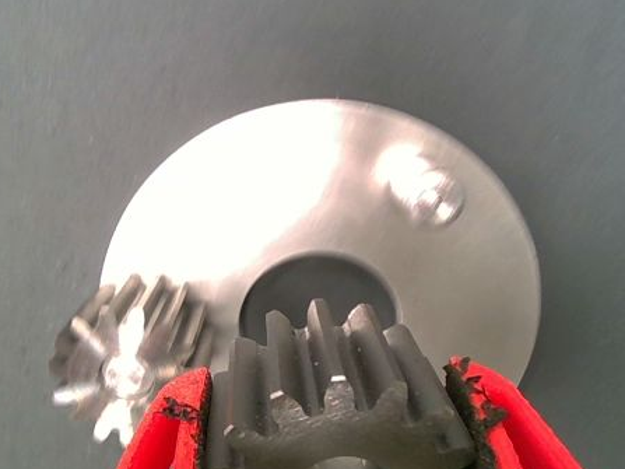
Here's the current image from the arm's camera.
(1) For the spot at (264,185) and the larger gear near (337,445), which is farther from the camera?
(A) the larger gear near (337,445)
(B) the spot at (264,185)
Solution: B
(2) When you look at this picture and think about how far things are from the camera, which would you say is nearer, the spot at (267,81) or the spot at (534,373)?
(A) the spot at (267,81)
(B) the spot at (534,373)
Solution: A
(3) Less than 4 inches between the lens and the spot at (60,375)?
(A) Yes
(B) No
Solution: B
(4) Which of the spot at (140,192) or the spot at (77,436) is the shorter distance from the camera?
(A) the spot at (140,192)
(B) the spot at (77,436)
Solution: A
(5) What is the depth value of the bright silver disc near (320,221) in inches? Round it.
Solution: 6 inches
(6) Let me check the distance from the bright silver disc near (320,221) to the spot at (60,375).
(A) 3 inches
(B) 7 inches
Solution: A
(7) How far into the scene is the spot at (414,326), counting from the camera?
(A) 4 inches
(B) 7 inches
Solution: B
